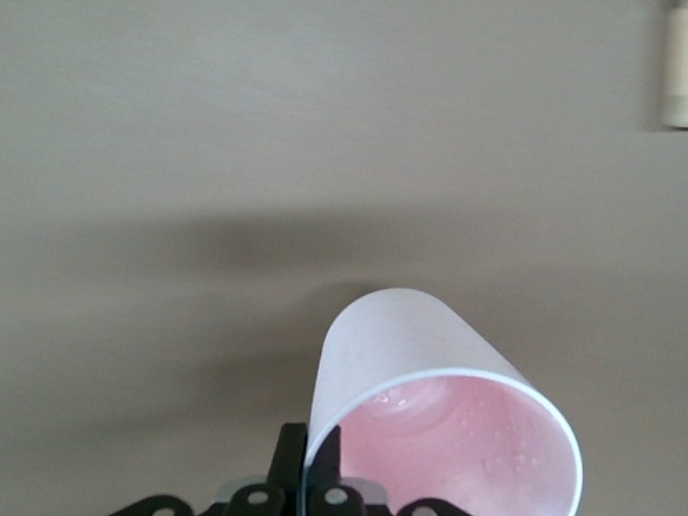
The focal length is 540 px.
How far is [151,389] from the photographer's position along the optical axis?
26.6 cm

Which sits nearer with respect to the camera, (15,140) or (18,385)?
(15,140)

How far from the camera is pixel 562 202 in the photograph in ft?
0.908

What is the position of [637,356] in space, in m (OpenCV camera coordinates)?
(0.166, 0.055, 0.302)

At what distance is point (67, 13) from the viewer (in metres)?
0.228

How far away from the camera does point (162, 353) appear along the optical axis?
0.264 metres

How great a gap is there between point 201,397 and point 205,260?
71 mm

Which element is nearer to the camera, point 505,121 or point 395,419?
point 395,419

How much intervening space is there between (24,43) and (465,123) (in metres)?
0.201

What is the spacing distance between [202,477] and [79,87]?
0.656 feet

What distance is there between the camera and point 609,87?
268 millimetres

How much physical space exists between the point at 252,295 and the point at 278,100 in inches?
3.70

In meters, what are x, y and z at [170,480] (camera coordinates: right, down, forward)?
(-0.090, 0.116, 0.277)

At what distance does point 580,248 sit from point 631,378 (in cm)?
8.6

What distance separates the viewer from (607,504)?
1.047ft

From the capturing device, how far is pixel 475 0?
250 millimetres

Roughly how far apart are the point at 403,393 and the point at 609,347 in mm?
143

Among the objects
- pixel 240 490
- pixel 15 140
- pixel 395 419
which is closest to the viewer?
pixel 240 490

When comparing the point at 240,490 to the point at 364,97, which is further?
the point at 364,97

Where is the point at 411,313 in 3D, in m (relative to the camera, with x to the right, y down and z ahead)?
(0.022, 0.018, 0.177)

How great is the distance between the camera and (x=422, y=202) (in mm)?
266

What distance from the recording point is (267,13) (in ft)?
0.783

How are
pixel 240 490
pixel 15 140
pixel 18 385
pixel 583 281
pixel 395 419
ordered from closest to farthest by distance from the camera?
pixel 240 490 < pixel 395 419 < pixel 15 140 < pixel 18 385 < pixel 583 281
